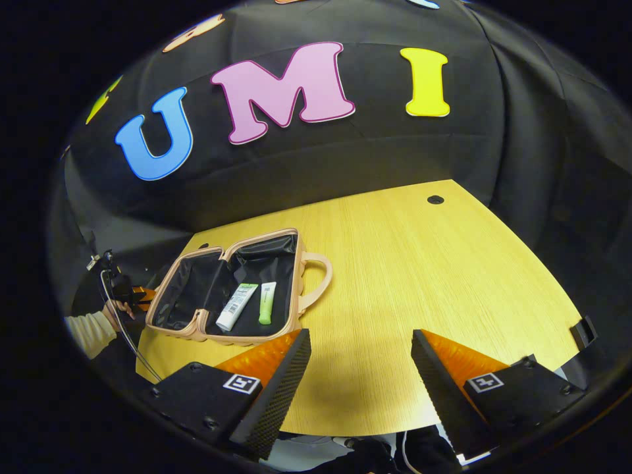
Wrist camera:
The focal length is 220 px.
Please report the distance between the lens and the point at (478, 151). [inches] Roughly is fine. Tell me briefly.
Somewhere near 22 inches.

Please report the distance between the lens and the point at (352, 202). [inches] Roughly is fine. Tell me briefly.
Somewhere near 28 inches.

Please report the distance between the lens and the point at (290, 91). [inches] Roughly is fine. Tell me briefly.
Somewhere near 17 inches.

